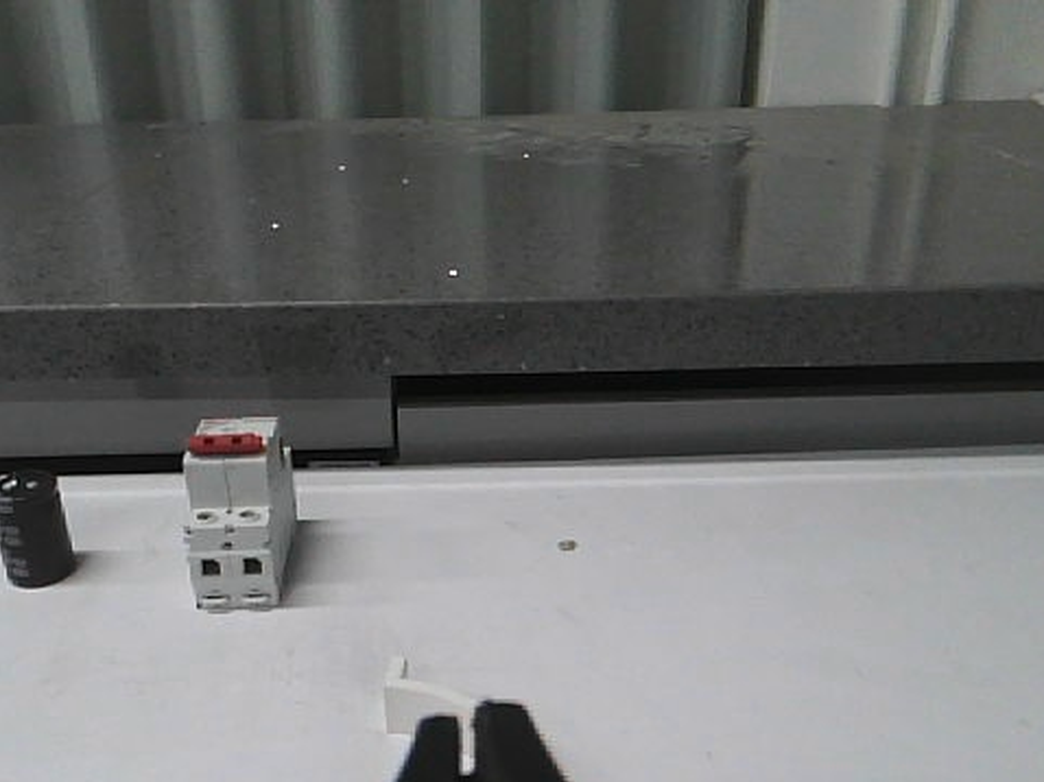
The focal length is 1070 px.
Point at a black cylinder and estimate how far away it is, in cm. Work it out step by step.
Pixel: (25, 501)
Edge pixels: (16, 473), (47, 585)
Apparent size = sqrt((47 - 16)**2 + (585 - 473)**2) = 116 px
Physical size ~ 5.2 cm
Distance from the camera = focal length * physical size / apparent size = 1070 * 5.2 / 116 = 48.0 cm
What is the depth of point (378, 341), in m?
0.54
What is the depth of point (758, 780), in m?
0.37
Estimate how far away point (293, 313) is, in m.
0.53
